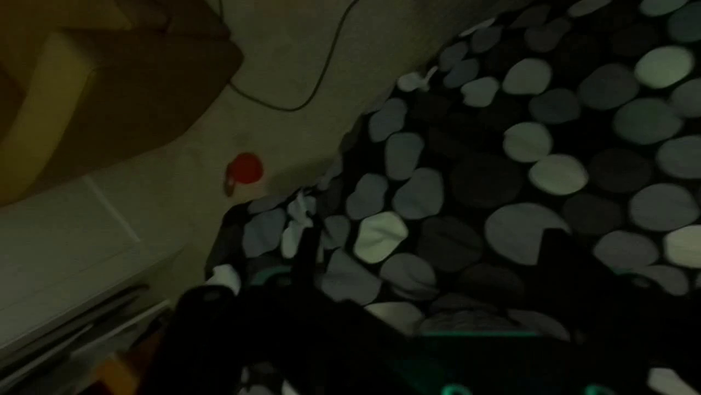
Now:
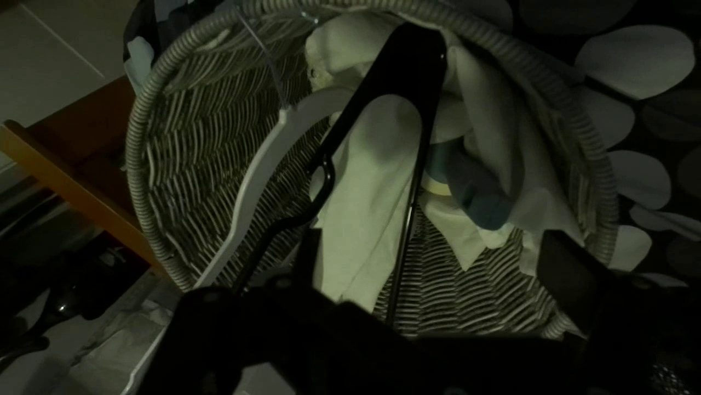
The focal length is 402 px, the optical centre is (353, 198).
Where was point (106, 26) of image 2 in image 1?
[153, 198]
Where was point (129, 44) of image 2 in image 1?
[216, 267]
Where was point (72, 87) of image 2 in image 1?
[109, 252]
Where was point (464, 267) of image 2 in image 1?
out of view
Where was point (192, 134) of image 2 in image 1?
out of view
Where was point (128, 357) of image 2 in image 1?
out of view
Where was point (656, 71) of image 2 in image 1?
out of view
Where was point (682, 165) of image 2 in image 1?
out of view
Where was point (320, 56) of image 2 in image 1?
out of view
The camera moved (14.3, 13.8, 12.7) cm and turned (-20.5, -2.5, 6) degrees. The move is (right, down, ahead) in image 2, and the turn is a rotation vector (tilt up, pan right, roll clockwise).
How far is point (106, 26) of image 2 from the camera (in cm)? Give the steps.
Match in image 1: (153, 198)
Lens distortion: small
Corrected for the turn = (153, 198) rotated by (20.5, 2.5, -6) degrees = (157, 71)
Parallax in x = 157 - 106 = 51 px
Pixels from centre = 157 - 353 = -196 px
Depth = (focal length · move right - pixels from centre · move ahead) / parallax = (402 · 14.3 - (-196) · 12.7) / 51 = (5748.6 - (-2489.2)) / 51 = 8237.8 / 51 = 161.5 cm
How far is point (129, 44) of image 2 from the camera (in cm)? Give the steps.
Match in image 1: (216, 267)
Lens distortion: small
Corrected for the turn = (216, 267) rotated by (20.5, 2.5, -6) degrees = (236, 135)
Parallax in x = 236 - 129 = 107 px
Pixels from centre = 236 - 353 = -117 px
Depth = (focal length · move right - pixels from centre · move ahead) / parallax = (402 · 14.3 - (-117) · 12.7) / 107 = (5748.6 - (-1485.9)) / 107 = 7234.5 / 107 = 67.6 cm
